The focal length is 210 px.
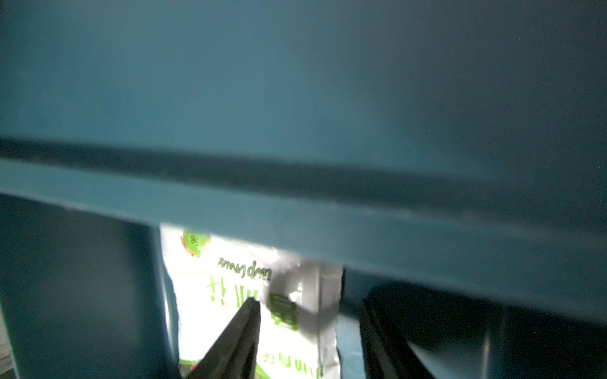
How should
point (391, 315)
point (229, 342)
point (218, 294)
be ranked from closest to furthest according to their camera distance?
point (229, 342) → point (391, 315) → point (218, 294)

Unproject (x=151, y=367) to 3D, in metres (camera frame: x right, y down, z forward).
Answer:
(-0.094, 0.102, 0.130)

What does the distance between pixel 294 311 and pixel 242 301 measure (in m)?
0.029

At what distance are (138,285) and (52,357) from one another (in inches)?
1.41

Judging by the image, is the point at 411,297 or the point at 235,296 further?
the point at 235,296

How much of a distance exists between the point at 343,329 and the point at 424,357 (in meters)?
0.034

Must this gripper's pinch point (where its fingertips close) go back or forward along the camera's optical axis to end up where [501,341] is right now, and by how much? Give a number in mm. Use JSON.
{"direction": "back", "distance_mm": 17}

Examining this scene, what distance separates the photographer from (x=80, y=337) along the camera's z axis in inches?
3.90

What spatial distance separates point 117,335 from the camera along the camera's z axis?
11.2cm

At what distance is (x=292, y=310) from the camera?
3.78 inches

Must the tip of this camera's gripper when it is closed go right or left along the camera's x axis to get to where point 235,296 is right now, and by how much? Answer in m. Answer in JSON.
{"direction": "left", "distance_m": 0.036}

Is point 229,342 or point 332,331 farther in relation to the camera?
point 332,331

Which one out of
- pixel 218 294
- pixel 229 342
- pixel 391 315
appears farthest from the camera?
pixel 218 294

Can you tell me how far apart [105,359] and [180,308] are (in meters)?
0.037

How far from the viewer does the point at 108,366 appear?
11.1 centimetres

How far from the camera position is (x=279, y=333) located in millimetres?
100

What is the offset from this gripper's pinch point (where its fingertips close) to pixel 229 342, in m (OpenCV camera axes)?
(-0.024, -0.005, -0.027)

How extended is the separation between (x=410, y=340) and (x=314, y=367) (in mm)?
44

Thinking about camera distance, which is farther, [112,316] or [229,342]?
[112,316]

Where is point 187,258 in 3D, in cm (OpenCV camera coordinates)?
(-6.2, 3.5, 11.4)

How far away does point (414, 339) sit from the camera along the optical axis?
0.089m

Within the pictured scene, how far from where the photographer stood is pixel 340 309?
95 mm

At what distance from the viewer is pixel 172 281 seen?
0.125 meters

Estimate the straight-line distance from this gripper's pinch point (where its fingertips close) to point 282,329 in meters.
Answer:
0.016

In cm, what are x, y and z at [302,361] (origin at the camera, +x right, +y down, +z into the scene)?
(-0.1, 7.5, 9.8)

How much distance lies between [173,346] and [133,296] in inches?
1.80

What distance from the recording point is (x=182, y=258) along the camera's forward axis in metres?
0.116
